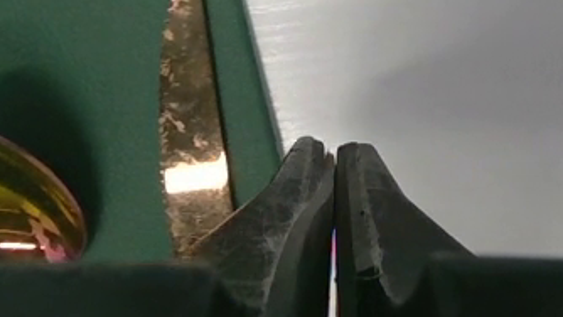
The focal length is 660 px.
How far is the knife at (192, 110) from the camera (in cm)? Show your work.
True size ~ 1.7 cm
Edge pixels: (160, 115), (220, 107)
Size in the image = sqrt((220 - 160)**2 + (115 - 107)**2) = 61 px
Distance = focal length * true size / size in the image = 660 * 1.7 / 61 = 18.4 cm
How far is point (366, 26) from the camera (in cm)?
17.3
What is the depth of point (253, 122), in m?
0.181
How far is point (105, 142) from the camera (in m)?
0.185
